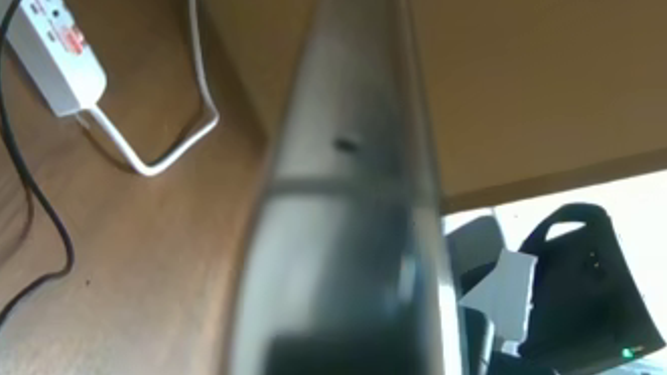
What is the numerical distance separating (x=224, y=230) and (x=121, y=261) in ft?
0.679

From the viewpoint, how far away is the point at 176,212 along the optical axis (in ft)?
2.172

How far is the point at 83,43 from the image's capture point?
1.770 feet

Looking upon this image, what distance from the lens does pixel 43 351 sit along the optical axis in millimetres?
442

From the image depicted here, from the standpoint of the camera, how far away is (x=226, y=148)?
32.33 inches

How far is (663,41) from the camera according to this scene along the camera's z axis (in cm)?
80.1

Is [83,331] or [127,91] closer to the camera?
[83,331]

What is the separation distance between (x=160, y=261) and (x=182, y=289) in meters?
0.039

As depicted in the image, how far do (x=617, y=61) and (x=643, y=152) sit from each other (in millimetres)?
142

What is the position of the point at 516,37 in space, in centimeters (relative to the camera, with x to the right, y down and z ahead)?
(23.8, -19.4, 83.2)

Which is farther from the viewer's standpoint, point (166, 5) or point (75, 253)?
point (166, 5)

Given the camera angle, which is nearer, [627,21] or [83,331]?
[83,331]

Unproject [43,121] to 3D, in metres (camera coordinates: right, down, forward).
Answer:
(-0.218, -0.049, 0.507)

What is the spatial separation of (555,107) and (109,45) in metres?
0.567

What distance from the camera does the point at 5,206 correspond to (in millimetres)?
445

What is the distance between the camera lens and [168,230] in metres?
0.635

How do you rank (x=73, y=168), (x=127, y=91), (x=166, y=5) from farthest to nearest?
(x=166, y=5)
(x=127, y=91)
(x=73, y=168)

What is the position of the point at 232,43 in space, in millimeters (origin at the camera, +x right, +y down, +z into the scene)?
(-137, -198, 911)

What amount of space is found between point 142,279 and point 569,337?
16.09 inches

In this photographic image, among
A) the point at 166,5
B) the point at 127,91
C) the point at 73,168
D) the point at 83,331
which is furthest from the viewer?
the point at 166,5

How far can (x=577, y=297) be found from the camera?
258 millimetres

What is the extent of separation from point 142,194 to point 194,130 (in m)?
0.156

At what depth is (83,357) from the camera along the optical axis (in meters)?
0.476
